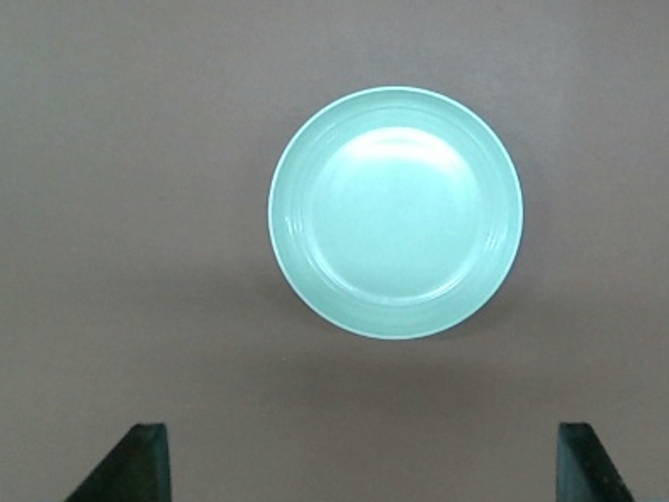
- range to the green plate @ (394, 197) from gripper tips: 36.9 centimetres
